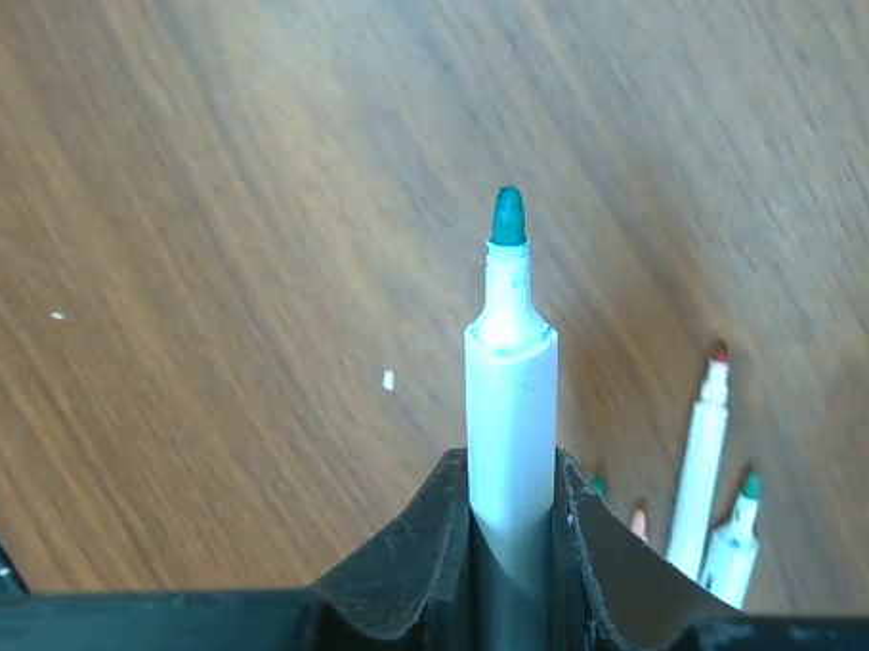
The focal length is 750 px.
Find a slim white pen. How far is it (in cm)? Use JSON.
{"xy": [510, 340], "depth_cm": 9.7}
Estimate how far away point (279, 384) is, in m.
0.227
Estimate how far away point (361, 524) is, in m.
0.232
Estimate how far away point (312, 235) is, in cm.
21.4
